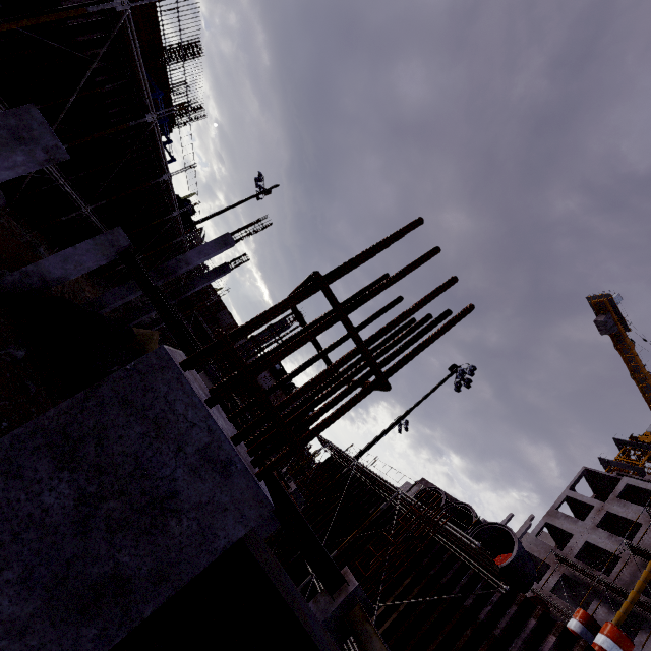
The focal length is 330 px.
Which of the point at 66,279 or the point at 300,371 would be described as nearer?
the point at 300,371

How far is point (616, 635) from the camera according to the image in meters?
7.36

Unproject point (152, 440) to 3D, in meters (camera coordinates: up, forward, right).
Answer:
(-0.33, 0.92, -0.49)

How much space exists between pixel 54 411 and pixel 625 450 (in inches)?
2749

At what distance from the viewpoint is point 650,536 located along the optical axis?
93.9 feet

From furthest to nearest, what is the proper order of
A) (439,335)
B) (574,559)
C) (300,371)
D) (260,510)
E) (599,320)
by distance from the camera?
1. (599,320)
2. (574,559)
3. (300,371)
4. (439,335)
5. (260,510)

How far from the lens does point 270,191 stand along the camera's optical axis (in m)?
32.2

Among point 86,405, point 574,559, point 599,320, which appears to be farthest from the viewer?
point 599,320

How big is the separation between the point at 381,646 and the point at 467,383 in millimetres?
22219

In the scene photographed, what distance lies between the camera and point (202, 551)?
0.93 meters

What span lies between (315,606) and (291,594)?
256 inches

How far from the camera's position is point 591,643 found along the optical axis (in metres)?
7.83

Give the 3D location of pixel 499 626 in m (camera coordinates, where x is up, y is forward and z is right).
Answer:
(-7.52, 8.14, 4.36)

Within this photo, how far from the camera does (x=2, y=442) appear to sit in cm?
82

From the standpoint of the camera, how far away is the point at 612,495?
33.4m

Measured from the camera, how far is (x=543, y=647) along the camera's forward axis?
7332mm

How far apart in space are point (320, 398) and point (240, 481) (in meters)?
0.56

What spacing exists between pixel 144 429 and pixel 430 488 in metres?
16.3

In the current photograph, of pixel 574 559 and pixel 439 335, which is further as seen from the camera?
pixel 574 559

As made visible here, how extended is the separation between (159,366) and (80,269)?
1124cm

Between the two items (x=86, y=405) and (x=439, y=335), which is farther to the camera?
(x=439, y=335)

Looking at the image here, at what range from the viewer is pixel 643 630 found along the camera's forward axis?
23891 mm

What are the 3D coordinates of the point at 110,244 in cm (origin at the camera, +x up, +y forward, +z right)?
(245, 984, -651)
